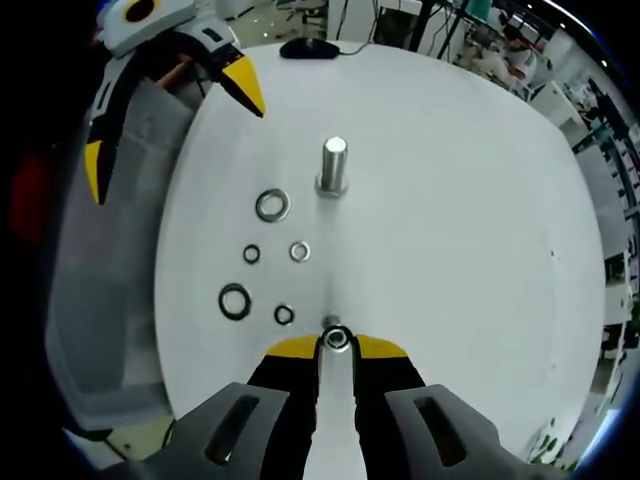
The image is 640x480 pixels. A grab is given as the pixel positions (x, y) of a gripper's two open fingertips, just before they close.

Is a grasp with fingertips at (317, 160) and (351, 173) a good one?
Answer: Yes

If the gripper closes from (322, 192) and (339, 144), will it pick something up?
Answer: Yes

